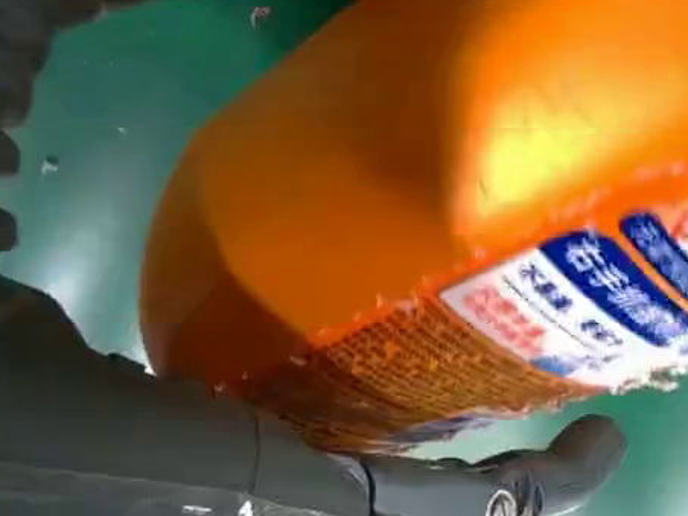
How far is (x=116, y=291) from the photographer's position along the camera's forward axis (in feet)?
0.899

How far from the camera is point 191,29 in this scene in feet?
0.500

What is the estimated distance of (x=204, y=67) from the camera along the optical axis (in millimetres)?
161

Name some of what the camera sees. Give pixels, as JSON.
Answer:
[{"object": "orange bottle", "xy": [668, 137]}]

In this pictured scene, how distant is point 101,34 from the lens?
159mm
